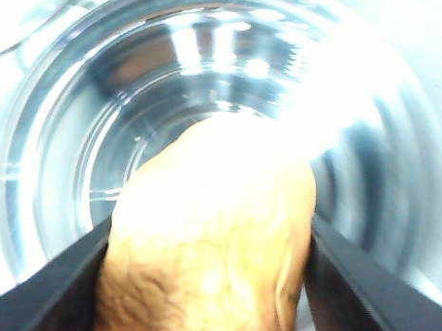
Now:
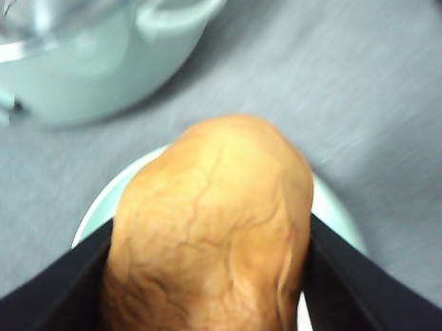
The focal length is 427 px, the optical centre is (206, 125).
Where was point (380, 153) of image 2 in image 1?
out of view
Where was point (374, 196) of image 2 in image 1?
out of view
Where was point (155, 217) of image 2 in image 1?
moved
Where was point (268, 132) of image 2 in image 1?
moved
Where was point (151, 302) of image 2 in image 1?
moved
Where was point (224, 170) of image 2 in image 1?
moved
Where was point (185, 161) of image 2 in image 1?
moved
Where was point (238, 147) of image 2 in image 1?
moved
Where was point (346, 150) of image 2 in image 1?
out of view
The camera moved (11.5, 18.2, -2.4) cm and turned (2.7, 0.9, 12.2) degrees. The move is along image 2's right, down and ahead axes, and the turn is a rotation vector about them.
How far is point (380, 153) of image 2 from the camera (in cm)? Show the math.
In image 1: out of view, so can't triangulate
Depth by eye: about 32.6 cm
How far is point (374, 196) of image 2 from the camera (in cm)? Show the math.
In image 1: out of view, so can't triangulate
Depth by eye: about 31.8 cm
